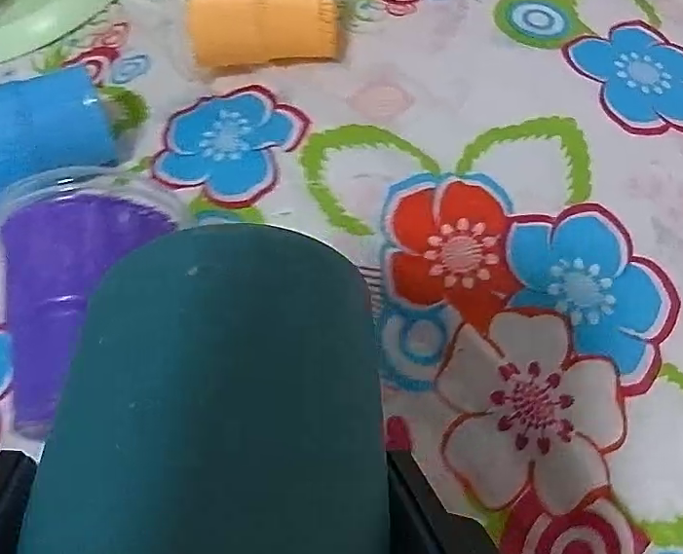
Operator: From the camera's point of view, is the point at x=567, y=40 or the point at x=242, y=439 farther away?
Robot: The farther one is the point at x=567, y=40.
Operator: What's the front-to-back distance from the point at x=615, y=506 to the point at x=319, y=147, relative to the camera?
Robot: About 10.1 cm further away.
Operator: Camera-to-point at x=579, y=278 range?
Robot: Depth: 21.6 cm.
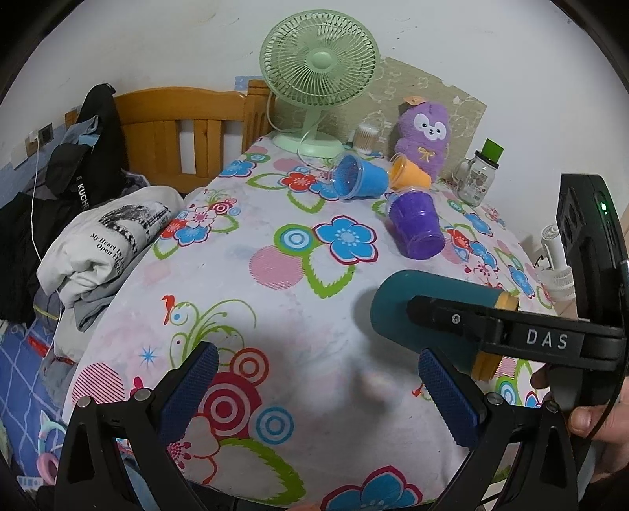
Operator: From the camera's point of view, is the point at x=324, y=384 or the point at x=392, y=97 farther away?
Robot: The farther one is the point at x=392, y=97.
Operator: What's the front-to-back distance from the point at x=174, y=376 to the point at x=358, y=418, relative to the camera?
Robot: About 8.4 cm further away.
Operator: Camera-to-point at x=114, y=317 range?
Robot: Depth: 16.3 cm.
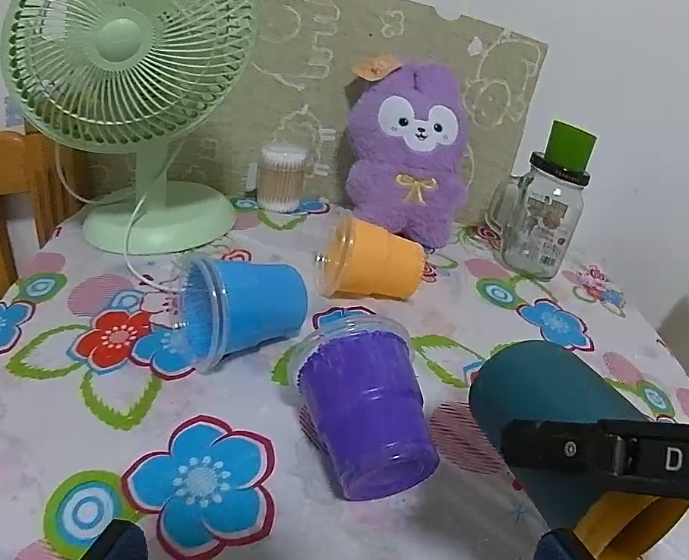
Operator: From the camera's point of view, is the point at x=580, y=399 or the point at x=247, y=242 farther away?
Robot: The farther one is the point at x=247, y=242.
Operator: What's the front-to-back distance from the point at x=627, y=422 to the point at x=430, y=336, relative to the camera?
Robot: About 27.9 cm further away.
Operator: Camera-to-point at x=613, y=37 range?
Robot: Depth: 52.1 cm.
